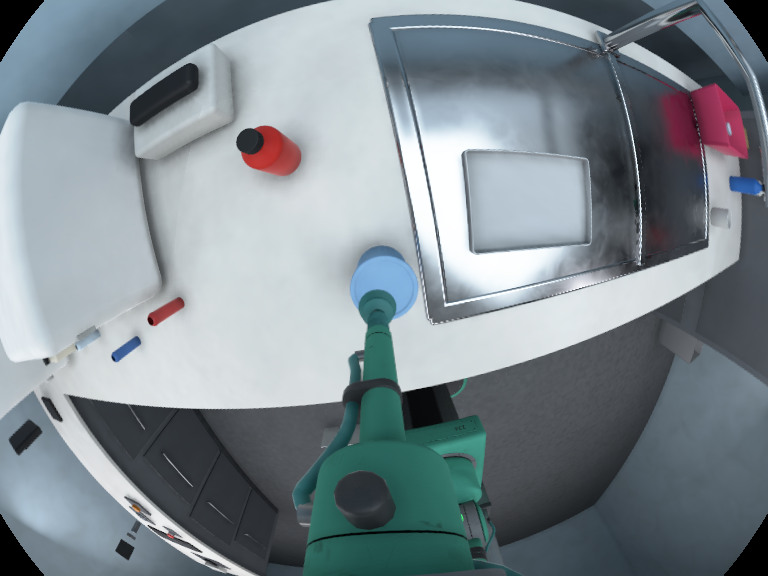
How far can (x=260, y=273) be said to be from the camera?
1.316 feet

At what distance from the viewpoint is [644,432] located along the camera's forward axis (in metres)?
2.105

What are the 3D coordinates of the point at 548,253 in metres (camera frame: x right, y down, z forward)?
(0.288, -0.060, 0.407)

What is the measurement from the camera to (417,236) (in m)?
0.390

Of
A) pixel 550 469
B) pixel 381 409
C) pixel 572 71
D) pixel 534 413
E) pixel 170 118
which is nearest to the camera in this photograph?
pixel 381 409

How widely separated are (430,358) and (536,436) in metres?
2.174

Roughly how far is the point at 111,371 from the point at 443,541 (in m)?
0.924

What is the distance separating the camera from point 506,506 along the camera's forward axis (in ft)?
7.328

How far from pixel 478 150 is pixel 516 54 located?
0.228 meters

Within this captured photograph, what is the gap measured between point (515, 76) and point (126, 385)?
1152mm

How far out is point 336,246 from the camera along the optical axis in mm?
394

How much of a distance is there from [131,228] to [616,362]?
2.884 metres

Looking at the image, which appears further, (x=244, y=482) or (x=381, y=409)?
(x=244, y=482)

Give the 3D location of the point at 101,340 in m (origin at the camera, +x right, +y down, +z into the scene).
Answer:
(-0.774, 0.144, 0.430)

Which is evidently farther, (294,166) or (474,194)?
(474,194)

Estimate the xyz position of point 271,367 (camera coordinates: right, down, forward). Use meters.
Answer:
(-0.209, 0.147, 0.453)

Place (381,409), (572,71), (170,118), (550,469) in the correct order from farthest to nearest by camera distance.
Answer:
(550,469), (572,71), (170,118), (381,409)

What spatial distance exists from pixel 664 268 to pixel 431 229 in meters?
0.674

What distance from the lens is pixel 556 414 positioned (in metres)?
1.750

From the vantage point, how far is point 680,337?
1315mm

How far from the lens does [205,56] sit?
0.227 metres

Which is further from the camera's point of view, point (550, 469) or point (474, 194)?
point (550, 469)

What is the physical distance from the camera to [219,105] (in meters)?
0.270
